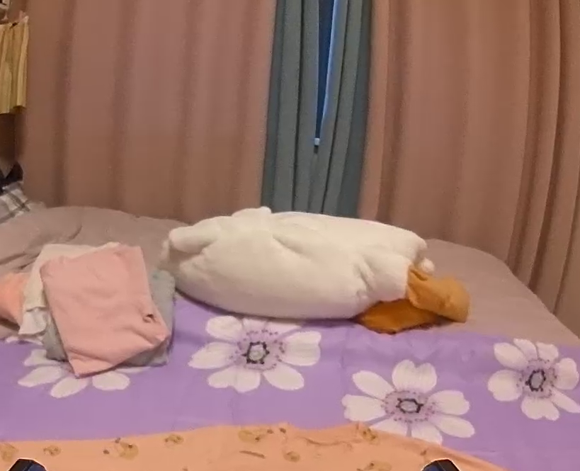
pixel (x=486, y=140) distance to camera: 1.51 m
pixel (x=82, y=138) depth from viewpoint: 1.56 m
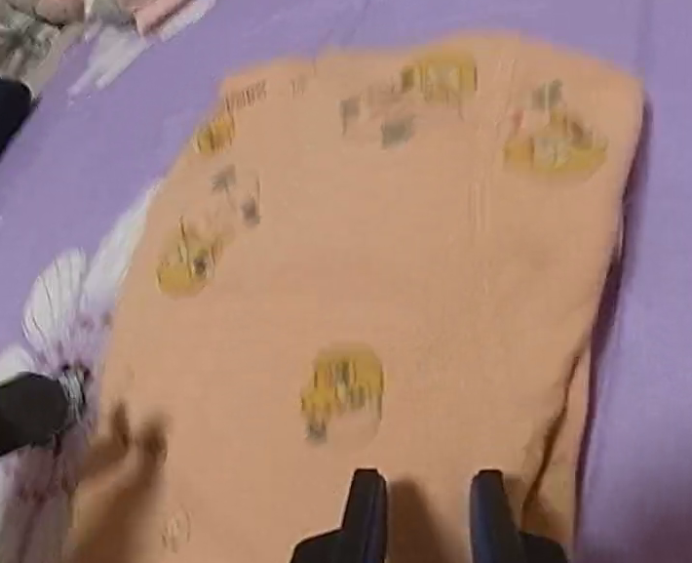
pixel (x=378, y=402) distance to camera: 0.16 m
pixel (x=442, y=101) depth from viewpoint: 0.20 m
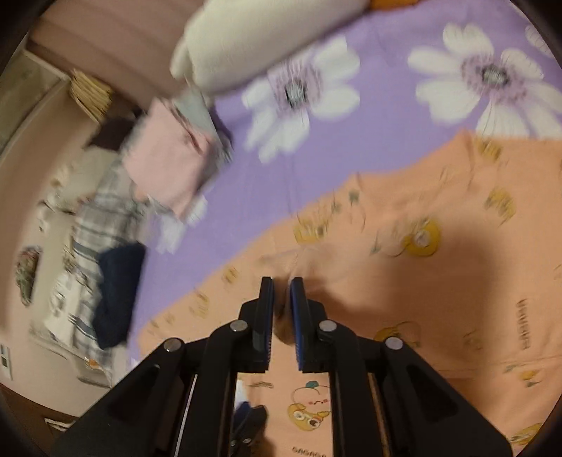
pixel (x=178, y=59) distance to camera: 0.29 m
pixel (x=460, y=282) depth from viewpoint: 0.10 m
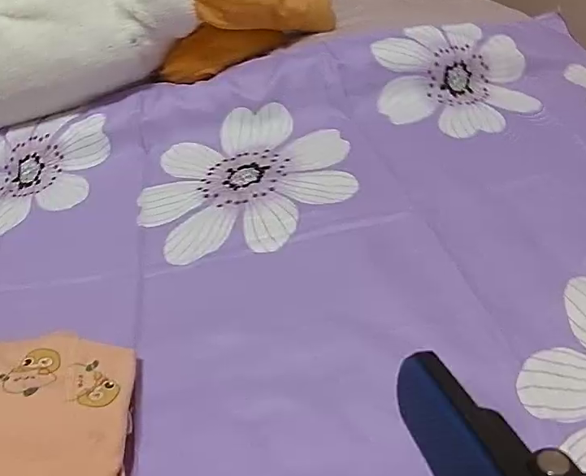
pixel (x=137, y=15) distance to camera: 0.56 m
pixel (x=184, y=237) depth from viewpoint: 0.47 m
